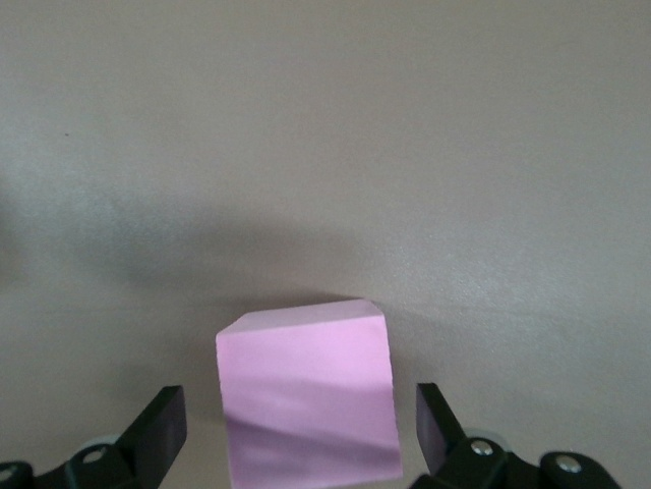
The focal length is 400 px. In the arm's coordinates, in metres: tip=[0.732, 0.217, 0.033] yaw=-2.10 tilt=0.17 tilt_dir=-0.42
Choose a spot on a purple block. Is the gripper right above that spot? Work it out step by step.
Purple block: at (306, 371)
Where the gripper would land: (302, 389)
Gap right in the image ~ 0.004 m
Gap up in the image ~ 0.014 m
Image right, in the arm's axes = (cos(yaw), sin(yaw)) = (cos(-2.10), sin(-2.10)) = (-0.505, -0.863)
Image up, in the arm's axes = (-sin(yaw), cos(yaw)) = (0.863, -0.505)
Move = gap right * image right + gap up * image up = 0.004 * (-0.505, -0.863) + 0.014 * (0.863, -0.505) = (0.010, -0.011) m
New position = tip + move = (0.732, 0.217) + (0.010, -0.011) = (0.742, 0.206) m
Distance to move = sqrt(0.010**2 + (-0.011)**2) = 0.015 m
Lined up (within 0.02 m)? 0.015 < 0.02, so yes
